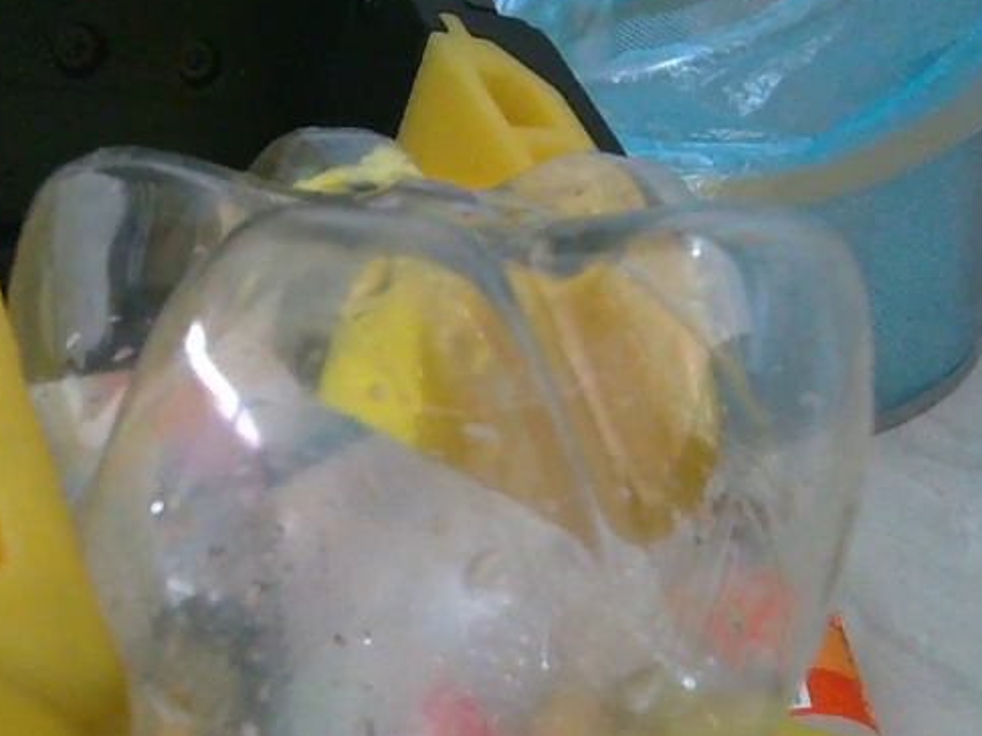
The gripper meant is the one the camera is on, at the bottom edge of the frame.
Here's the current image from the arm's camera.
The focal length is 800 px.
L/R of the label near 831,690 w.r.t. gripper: Right
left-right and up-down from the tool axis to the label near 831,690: Right by 19.6 cm, down by 18.6 cm
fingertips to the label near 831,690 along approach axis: 19.3 cm
